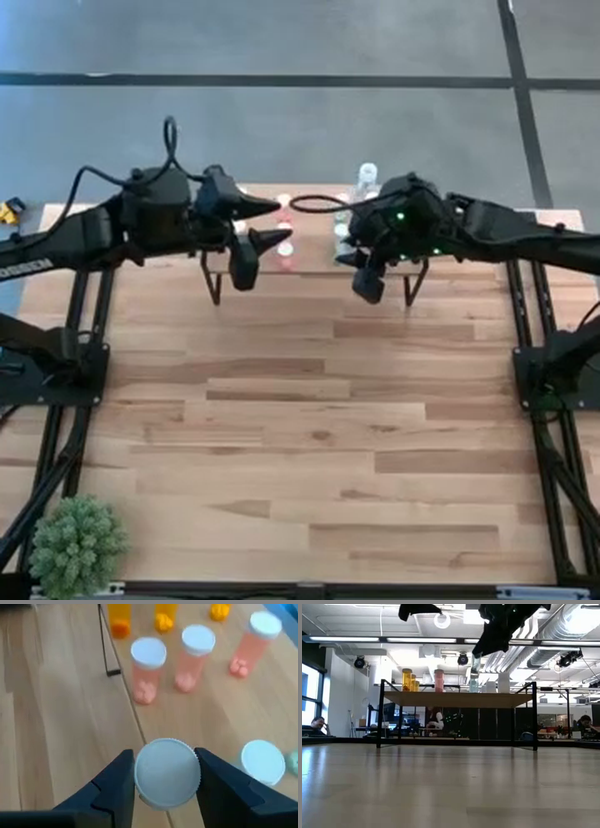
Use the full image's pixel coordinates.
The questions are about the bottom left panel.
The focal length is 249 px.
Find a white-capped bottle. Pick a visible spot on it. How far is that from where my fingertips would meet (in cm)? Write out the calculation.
Where the fingertips would meet: pixel (166, 758), depth ~ 10.9 cm
White-capped bottle: pixel (167, 773), depth ~ 9.5 cm
Forward = object depth - fingertip depth = 9.5 - 10.9 = -1.4 cm
Right of the fingertips ~ -0.1 cm
Down from the fingertips ~ 0.3 cm
Total distance = sqrt(forward**2 + right**2 + down**2) = sqrt((-1.4)**2 + (-0.1)**2 + 0.3**2) = 1.4 cm
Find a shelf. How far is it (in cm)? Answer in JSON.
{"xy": [214, 724], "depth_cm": 22.4}
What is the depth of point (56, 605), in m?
0.507
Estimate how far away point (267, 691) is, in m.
0.243
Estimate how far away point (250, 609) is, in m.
0.300
